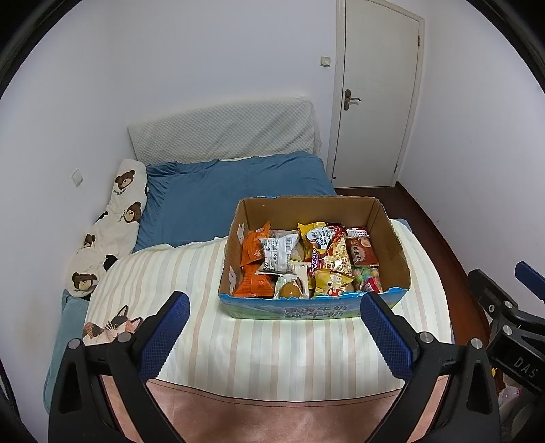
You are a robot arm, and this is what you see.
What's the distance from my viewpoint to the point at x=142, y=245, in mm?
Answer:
911
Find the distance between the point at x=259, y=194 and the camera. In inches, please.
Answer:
45.9
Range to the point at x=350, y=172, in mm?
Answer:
1860
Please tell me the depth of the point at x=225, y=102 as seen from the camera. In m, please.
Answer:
1.274
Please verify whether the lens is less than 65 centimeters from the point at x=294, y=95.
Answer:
no
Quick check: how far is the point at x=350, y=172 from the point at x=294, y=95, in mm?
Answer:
923
